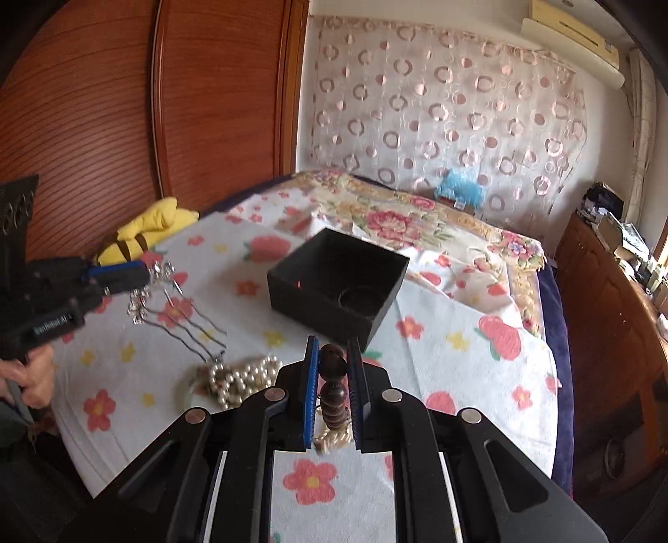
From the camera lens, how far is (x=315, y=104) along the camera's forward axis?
6.195 ft

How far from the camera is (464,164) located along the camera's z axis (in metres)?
1.674

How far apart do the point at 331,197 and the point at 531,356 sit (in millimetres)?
1146

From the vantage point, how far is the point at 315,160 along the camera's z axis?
222.4 cm

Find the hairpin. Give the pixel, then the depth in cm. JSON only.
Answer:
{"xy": [167, 301], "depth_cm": 30.3}

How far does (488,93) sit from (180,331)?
7.094 ft

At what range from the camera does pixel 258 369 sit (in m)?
0.231

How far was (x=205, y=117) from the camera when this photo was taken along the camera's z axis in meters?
0.791

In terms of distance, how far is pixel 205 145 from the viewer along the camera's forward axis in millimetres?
867

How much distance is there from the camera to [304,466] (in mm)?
178

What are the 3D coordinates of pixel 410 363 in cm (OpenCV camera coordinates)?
(8.5, 9.1, 26.7)

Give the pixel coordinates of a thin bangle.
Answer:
(361, 299)

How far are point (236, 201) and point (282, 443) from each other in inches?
43.60

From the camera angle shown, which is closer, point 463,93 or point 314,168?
point 463,93

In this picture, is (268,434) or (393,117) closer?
(268,434)

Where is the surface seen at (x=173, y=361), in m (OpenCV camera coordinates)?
(-0.178, 0.089, 0.238)

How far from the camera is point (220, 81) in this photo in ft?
2.447

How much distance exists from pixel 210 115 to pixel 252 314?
968 millimetres

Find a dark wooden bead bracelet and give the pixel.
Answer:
(332, 393)

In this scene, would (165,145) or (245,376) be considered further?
(165,145)
